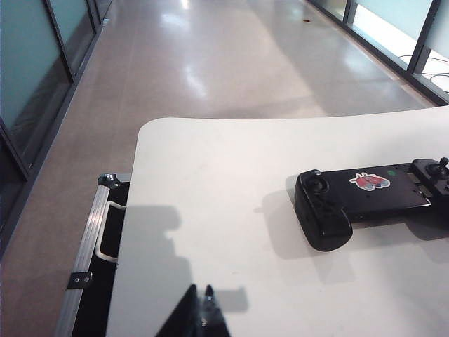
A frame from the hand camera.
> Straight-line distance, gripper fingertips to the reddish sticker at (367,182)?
Distance is 38.1 cm.
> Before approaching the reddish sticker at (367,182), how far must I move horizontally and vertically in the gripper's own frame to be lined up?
It's 18.8 cm right and 14.1 cm down in the gripper's frame.
